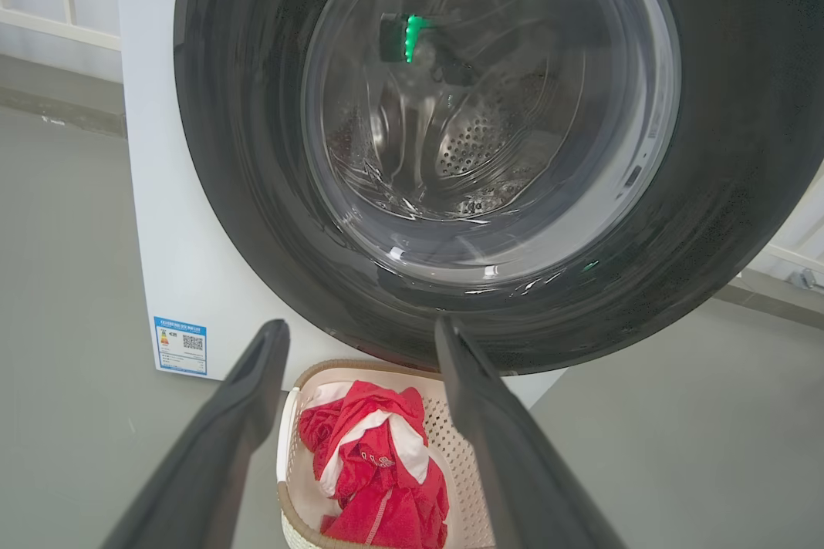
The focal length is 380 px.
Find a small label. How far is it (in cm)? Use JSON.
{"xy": [180, 338], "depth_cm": 52.7}
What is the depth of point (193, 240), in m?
0.429
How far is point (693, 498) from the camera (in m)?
0.640
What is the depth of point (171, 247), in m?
0.435
